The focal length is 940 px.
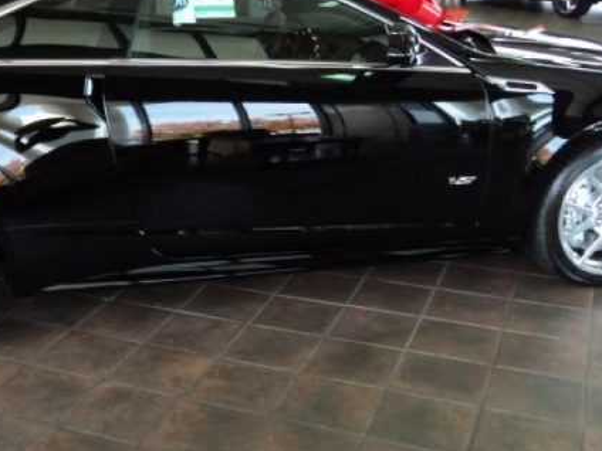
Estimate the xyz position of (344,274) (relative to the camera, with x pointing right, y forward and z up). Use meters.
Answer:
(0.20, 4.42, -0.23)

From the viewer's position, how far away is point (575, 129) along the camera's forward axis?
4.15 meters

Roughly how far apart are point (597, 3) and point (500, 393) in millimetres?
13053

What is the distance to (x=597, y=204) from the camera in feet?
14.1

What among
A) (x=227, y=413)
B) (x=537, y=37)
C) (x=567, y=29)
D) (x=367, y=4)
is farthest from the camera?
(x=567, y=29)

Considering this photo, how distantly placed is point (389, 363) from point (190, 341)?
77cm

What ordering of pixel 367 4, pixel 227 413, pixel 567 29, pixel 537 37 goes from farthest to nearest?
pixel 567 29, pixel 537 37, pixel 367 4, pixel 227 413

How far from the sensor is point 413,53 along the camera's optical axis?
388 cm

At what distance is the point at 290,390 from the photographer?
3352 mm

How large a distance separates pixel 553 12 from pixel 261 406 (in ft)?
43.4

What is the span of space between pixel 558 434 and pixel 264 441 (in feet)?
3.13

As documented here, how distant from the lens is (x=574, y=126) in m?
4.15

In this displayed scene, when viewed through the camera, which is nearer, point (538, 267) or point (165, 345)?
point (165, 345)

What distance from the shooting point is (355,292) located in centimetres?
422

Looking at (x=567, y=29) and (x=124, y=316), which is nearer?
(x=124, y=316)

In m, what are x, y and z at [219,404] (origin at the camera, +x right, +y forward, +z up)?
(-0.28, 3.24, -0.62)

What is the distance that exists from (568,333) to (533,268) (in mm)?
718

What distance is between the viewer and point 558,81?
4150mm

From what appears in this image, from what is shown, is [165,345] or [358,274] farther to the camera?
[358,274]

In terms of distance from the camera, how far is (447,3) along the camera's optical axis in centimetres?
1284

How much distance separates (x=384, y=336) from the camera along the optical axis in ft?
12.5

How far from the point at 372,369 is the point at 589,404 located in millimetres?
747

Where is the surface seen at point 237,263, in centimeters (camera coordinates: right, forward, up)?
(-26, 384, -15)
